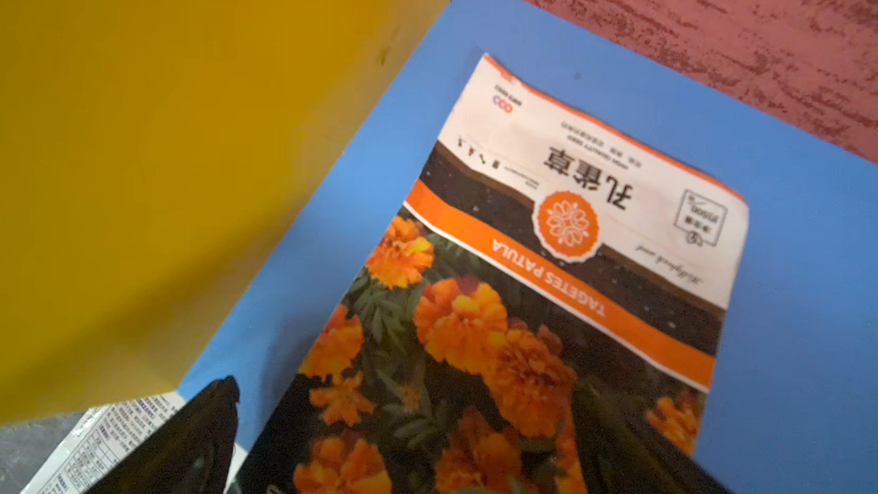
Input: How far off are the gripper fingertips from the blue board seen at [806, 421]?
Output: The blue board seen at [806, 421] is 124 mm away.
